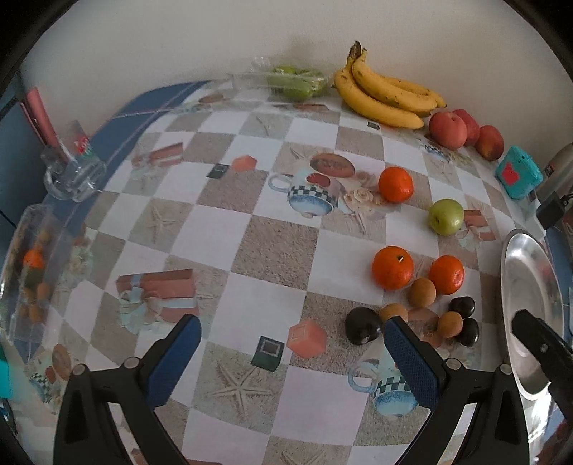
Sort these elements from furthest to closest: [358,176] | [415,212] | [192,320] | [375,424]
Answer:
[358,176] > [415,212] > [375,424] > [192,320]

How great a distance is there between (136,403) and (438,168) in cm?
38.3

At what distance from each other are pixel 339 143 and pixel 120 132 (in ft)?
1.455

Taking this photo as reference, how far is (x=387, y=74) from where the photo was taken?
310 mm

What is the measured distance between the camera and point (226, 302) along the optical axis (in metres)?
0.173

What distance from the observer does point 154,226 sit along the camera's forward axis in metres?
0.204

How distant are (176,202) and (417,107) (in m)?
0.388

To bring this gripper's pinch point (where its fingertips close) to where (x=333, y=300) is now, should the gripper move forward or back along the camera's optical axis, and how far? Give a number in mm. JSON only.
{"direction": "forward", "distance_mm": 45}

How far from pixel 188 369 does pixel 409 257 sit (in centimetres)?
20.4

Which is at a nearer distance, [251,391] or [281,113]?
[251,391]

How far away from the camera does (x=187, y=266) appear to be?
18.6 centimetres

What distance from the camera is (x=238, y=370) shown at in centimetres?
14.8

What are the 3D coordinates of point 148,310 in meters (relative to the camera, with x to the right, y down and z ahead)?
(-0.129, 0.053, 0.165)

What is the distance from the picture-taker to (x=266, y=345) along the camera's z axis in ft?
0.518

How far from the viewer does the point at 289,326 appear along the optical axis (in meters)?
0.166

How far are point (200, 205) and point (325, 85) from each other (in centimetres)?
29.8

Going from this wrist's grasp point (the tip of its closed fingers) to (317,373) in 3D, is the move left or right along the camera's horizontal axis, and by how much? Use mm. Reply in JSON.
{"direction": "right", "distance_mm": 21}

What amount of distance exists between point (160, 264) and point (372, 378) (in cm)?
21.4

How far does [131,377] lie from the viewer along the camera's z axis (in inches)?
2.08

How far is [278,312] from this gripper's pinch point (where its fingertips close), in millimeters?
43

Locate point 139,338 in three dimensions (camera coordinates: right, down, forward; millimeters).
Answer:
(-136, 78, 153)

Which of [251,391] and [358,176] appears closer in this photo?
[251,391]

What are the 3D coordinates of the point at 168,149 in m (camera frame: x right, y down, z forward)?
(-0.178, -0.150, 0.260)

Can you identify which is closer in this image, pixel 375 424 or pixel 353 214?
pixel 375 424

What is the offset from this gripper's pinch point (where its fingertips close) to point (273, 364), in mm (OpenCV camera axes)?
(-13, 51, 21)

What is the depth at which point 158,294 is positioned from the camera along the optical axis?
6.78 inches

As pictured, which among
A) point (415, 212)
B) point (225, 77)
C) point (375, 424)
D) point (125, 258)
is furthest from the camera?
point (225, 77)
